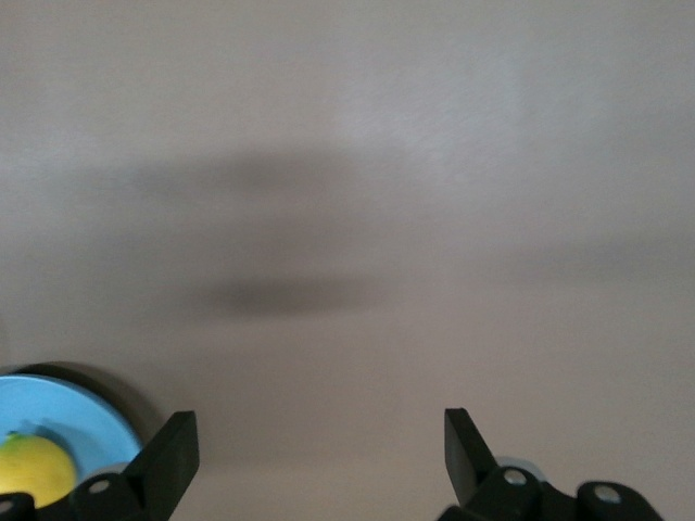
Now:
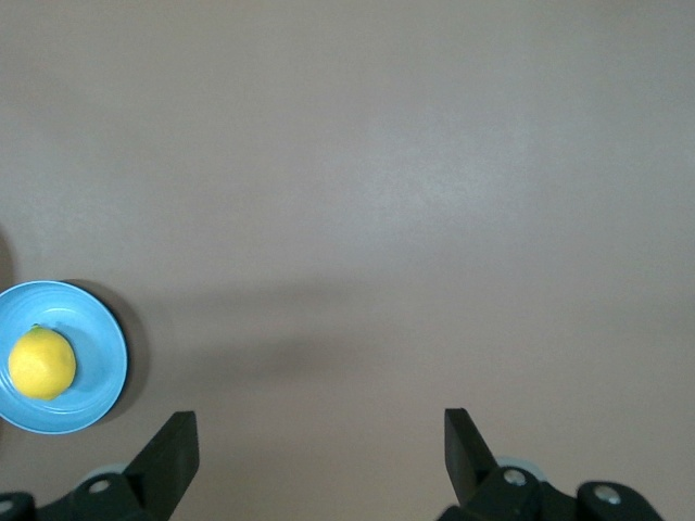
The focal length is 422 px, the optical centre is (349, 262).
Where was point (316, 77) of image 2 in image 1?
[423, 63]
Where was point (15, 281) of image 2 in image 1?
out of view
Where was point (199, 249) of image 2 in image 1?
[235, 324]
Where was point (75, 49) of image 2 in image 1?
[9, 0]
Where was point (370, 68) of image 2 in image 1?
[515, 50]
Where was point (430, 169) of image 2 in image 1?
[590, 218]
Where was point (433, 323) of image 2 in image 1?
[563, 425]
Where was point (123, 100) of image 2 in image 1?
[102, 95]
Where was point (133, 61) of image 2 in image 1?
[113, 26]
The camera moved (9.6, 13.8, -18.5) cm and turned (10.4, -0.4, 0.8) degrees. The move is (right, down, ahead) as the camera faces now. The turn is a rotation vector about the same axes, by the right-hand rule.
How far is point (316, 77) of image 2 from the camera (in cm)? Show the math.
Match in image 1: (423, 63)
Lens distortion: small
With the camera's turn undone = (423, 63) rotated by (-10.4, 0.4, -0.8) degrees = (419, 149)
Shift in x = 419 - 316 = 103 px
Pixels from centre = 419 - 349 = 70 px
Depth = (focal length * move right - pixels from centre * move ahead) / shift = (422 * 9.6 - 70 * (-18.5)) / 103 = (4051.2 - (-1295)) / 103 = 5346.2 / 103 = 51.9 cm
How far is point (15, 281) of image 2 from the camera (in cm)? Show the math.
Match in image 1: out of view, so can't triangulate
Depth by eye: about 54.6 cm
